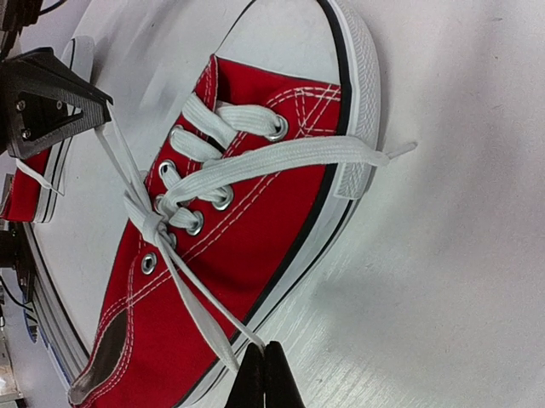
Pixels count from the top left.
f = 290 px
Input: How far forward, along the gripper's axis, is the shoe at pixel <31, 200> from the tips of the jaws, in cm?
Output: 19.6 centimeters
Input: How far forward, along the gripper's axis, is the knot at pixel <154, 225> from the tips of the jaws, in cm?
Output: 3.2 centimeters
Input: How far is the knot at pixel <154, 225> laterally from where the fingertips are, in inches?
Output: Left: 1.8 inches
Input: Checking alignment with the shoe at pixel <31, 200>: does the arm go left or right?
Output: Left
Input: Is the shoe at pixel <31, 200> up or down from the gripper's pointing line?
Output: Down
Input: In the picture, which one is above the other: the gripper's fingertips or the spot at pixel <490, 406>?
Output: The gripper's fingertips
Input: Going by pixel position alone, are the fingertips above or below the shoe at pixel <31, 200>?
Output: Below
